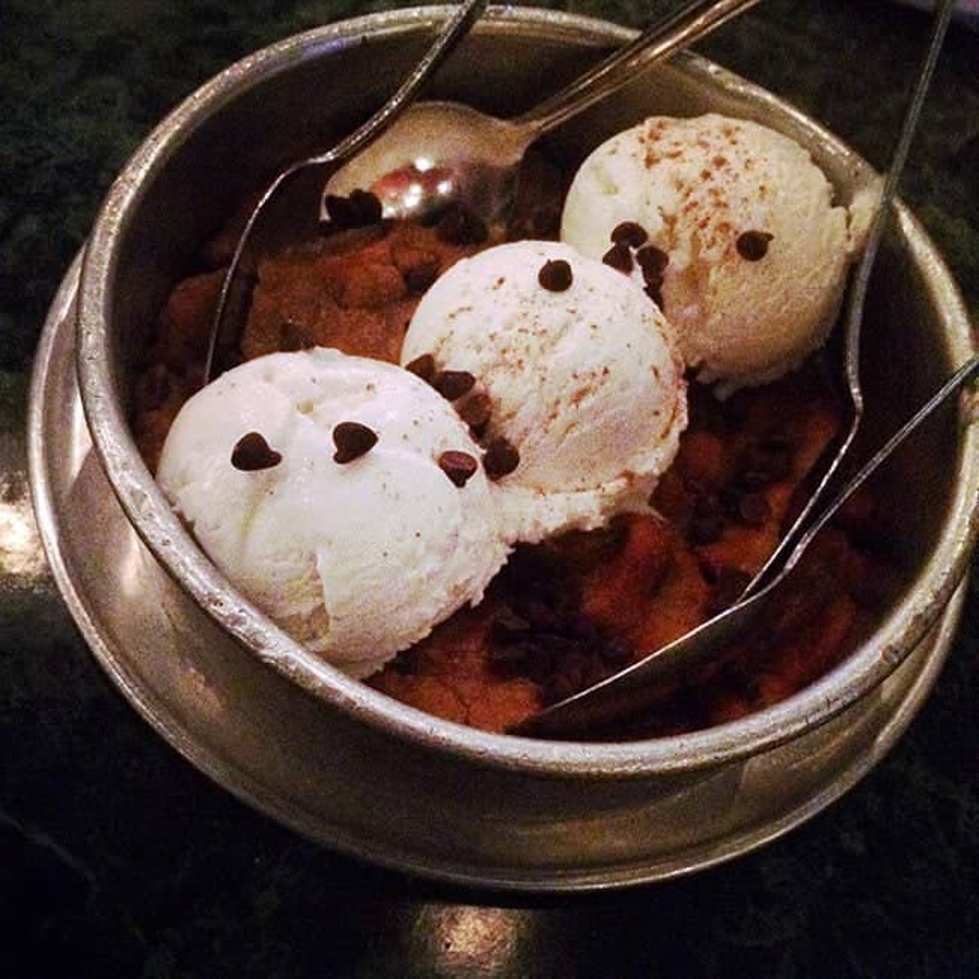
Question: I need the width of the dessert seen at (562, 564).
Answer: 151 mm

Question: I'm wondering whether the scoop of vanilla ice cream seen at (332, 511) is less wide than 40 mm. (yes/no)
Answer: no

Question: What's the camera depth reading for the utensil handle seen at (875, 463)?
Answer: 374 mm

